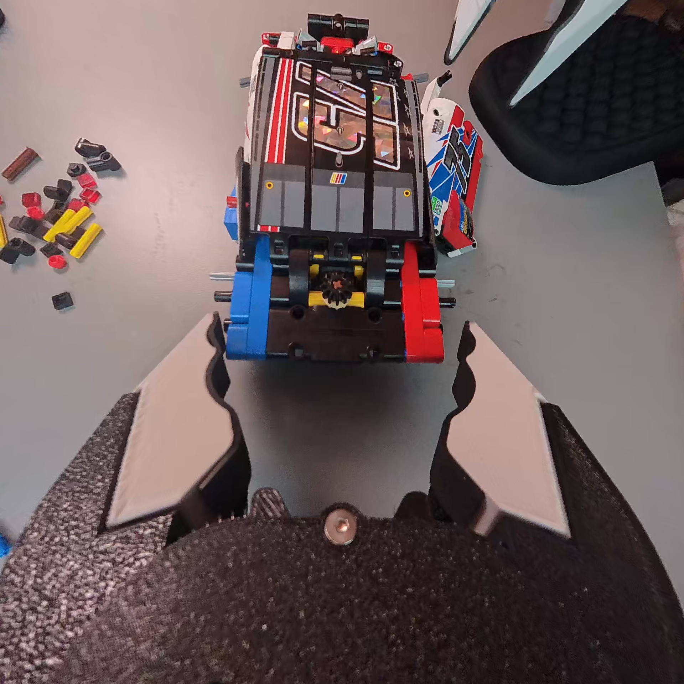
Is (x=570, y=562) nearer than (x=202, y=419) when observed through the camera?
Yes

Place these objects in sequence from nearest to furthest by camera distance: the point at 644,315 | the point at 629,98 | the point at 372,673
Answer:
the point at 372,673
the point at 644,315
the point at 629,98

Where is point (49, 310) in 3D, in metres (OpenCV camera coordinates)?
(-0.163, -0.017, 0.160)

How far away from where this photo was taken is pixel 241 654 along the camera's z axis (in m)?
0.038

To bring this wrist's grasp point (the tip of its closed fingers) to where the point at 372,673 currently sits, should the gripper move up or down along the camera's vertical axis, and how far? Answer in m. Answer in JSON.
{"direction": "down", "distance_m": 0.057}

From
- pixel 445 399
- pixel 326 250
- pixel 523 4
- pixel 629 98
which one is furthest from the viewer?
pixel 523 4

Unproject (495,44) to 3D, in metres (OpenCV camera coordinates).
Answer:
(0.129, -0.250, 0.241)

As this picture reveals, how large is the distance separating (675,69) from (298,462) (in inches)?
15.43

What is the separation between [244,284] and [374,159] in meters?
0.076

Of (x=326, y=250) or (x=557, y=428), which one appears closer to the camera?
(x=557, y=428)

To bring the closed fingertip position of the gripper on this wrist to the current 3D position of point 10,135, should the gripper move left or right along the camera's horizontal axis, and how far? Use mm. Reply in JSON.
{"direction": "left", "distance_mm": 216}

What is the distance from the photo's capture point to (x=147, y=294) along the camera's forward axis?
0.546 feet

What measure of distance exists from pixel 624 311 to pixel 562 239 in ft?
0.199

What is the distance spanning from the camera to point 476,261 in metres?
0.188

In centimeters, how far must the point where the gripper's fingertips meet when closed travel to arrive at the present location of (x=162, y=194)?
14.4

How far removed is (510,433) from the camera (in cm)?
7.4

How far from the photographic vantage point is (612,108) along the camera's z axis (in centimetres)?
20.2

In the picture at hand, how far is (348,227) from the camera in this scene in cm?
11.6

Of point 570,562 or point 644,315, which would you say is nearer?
point 570,562

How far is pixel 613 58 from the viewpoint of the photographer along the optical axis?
21.7 cm

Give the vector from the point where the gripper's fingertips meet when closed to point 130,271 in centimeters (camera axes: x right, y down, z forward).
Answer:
(-12.5, -2.7, 1.7)

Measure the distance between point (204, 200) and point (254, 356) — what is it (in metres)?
0.130

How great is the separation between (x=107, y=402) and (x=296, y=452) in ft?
0.337

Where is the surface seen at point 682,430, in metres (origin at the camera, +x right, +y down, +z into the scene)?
(0.198, 0.051, 0.167)

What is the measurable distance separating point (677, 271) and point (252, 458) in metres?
0.298

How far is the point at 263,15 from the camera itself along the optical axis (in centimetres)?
23.2

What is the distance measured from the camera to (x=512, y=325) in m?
0.178
